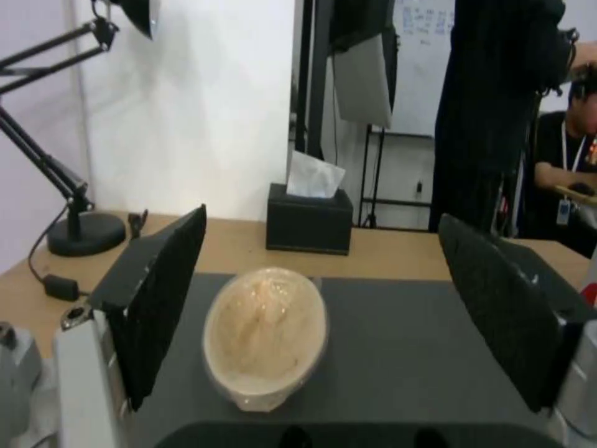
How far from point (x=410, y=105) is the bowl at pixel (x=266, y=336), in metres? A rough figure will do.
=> I'd say 2.73 m.
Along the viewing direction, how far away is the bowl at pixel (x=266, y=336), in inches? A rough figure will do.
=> I'd say 17 in.
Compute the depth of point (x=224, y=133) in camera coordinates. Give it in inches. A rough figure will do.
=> The camera is 32 in from point (x=224, y=133).
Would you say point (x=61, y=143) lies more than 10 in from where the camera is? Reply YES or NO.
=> YES
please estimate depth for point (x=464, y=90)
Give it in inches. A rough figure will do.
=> It's roughly 47 in from the lens.
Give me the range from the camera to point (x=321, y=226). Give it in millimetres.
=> Roughly 702 mm.
